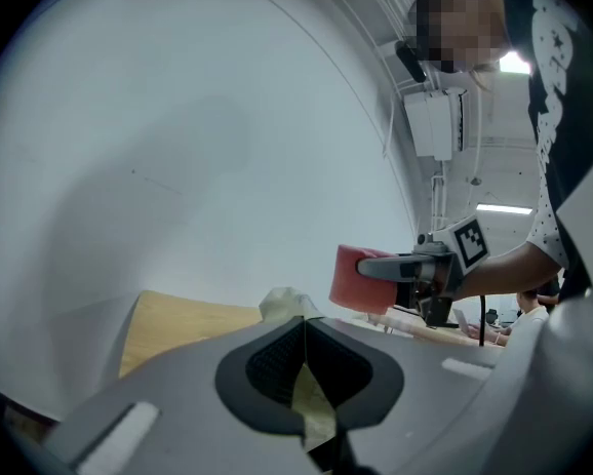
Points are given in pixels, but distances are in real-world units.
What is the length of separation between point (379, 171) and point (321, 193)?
2.665 ft

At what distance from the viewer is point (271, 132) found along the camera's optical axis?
0.474 metres

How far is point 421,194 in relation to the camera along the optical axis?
2.623 meters

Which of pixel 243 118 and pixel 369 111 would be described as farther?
pixel 369 111

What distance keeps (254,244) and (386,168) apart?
1417 millimetres

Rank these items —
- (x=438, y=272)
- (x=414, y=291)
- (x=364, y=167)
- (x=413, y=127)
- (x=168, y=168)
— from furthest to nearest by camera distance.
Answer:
1. (x=413, y=127)
2. (x=364, y=167)
3. (x=168, y=168)
4. (x=414, y=291)
5. (x=438, y=272)

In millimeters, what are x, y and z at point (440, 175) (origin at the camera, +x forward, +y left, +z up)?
(1803, -2266, 992)

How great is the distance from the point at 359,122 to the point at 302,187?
0.780m

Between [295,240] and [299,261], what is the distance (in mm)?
87

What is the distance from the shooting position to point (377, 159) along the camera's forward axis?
1.098 m

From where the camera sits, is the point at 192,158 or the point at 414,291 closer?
the point at 414,291

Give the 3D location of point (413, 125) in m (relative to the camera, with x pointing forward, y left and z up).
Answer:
(1.352, -1.408, 1.372)

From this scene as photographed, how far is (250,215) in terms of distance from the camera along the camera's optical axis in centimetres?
46.3

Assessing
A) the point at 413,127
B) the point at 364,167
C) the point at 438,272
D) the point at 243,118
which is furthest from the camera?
the point at 413,127

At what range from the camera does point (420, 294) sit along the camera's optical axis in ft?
0.614

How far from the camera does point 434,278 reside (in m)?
0.164

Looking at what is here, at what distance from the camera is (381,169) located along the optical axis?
3.845 feet

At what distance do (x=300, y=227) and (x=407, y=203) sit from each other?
89.41 inches

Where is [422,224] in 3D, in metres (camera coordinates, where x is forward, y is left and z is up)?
(3.308, -3.231, 0.358)

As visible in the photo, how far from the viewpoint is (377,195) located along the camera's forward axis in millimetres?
1127

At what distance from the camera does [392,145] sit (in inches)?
55.63

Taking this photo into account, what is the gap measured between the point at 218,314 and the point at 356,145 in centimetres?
109.9
